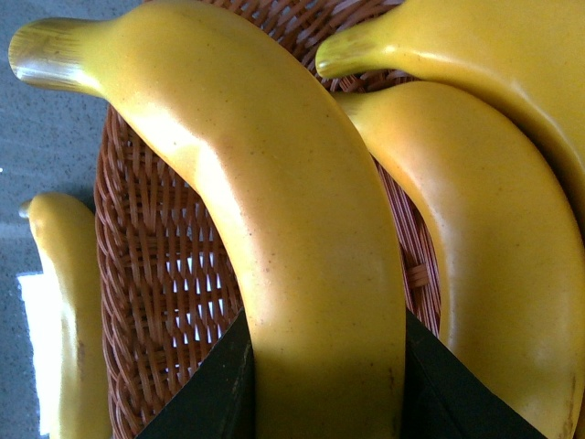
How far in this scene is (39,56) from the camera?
0.10 m

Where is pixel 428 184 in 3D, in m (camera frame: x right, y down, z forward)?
(0.041, -0.012, 0.110)

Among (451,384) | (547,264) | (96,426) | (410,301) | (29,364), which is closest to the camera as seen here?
(451,384)

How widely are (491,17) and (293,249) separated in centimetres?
9.0

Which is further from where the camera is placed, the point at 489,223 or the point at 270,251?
the point at 489,223

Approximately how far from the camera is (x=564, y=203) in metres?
0.10

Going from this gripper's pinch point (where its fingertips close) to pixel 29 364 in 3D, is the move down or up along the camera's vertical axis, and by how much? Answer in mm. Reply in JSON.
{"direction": "down", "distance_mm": 95}

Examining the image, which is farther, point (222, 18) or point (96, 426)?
point (96, 426)

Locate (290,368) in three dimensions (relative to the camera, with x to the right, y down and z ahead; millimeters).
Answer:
(0, 27, 69)

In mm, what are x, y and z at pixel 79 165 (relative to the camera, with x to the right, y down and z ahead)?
(-157, -43, 267)

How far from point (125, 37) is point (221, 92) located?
2.8 cm

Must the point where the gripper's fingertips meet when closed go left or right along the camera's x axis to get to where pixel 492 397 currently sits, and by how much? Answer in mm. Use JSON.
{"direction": "right", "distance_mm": 27}

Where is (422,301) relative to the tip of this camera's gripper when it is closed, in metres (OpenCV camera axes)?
(0.043, 0.008, 0.042)

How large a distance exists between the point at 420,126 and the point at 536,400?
0.08m

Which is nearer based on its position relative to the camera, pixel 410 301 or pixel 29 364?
pixel 410 301

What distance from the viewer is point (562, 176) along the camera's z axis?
0.10 meters

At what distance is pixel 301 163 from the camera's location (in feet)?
0.22

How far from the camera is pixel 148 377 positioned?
0.508 feet

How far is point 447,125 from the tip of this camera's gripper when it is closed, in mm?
65

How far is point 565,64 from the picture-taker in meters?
0.09

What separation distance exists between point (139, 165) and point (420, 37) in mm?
121

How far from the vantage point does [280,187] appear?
0.218 ft

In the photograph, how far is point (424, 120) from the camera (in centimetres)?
11.2

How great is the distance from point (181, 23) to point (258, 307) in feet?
0.19

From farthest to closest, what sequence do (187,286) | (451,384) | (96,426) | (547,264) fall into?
(96,426), (187,286), (547,264), (451,384)

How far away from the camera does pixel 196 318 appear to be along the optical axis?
0.17m
